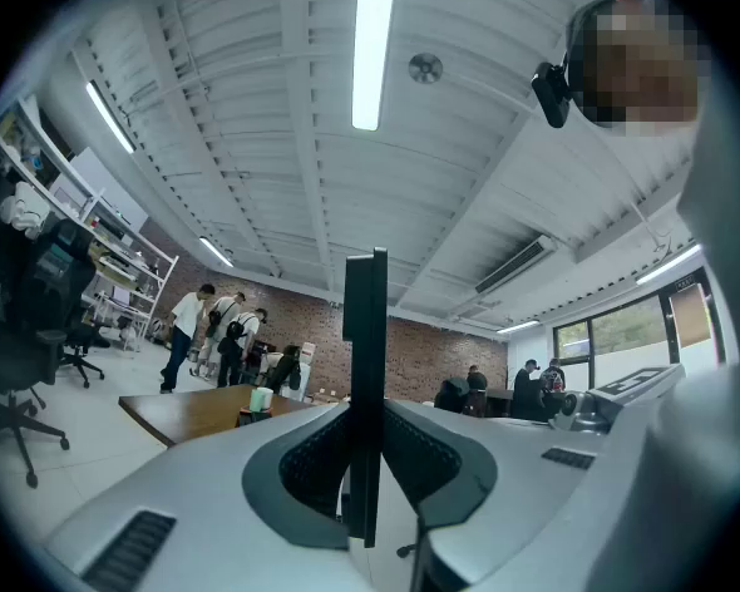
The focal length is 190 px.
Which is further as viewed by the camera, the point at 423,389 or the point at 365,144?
the point at 423,389

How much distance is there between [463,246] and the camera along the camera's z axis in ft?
7.670

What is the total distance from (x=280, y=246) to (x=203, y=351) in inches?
95.50

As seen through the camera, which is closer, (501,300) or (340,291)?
(501,300)

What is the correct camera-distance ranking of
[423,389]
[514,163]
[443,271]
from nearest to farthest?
[514,163], [443,271], [423,389]

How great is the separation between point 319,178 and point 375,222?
882 mm

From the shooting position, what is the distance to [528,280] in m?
2.387

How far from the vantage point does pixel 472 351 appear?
4.080 metres

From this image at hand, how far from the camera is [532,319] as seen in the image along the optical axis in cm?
325.2

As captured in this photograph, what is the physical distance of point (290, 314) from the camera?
407.0 centimetres

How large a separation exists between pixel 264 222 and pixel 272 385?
2.512 metres

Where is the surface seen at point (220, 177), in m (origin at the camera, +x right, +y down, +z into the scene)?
(-2.020, -1.603, 1.908)

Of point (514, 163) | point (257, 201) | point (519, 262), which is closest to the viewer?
point (514, 163)

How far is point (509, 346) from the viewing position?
403.3cm

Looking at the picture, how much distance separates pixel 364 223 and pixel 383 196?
1.764 ft

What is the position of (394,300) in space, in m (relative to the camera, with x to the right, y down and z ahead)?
(0.557, 0.099, 4.267)

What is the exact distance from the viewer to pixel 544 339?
315.8cm

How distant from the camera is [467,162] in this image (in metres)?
1.374

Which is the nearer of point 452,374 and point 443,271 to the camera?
point 443,271

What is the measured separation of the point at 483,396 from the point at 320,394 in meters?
3.006

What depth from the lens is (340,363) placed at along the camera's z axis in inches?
148.68

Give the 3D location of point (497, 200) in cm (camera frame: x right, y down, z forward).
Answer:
(130.2, -98.8, 160.2)

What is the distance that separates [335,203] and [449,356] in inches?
151.08
